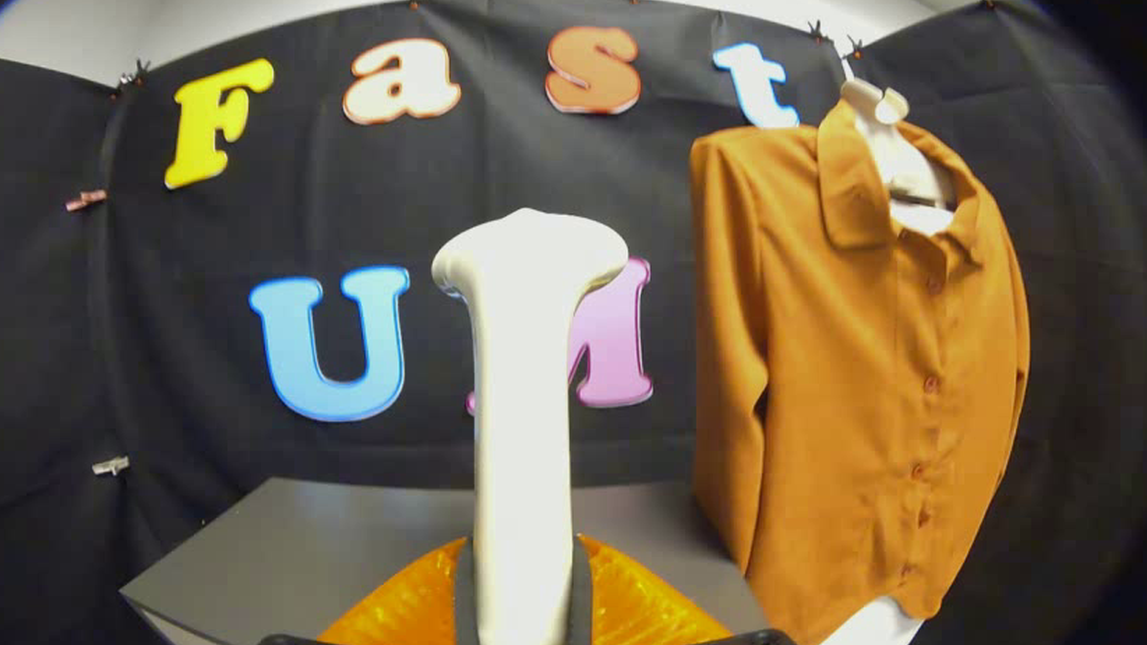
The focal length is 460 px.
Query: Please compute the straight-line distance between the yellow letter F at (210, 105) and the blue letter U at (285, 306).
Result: 0.572 meters
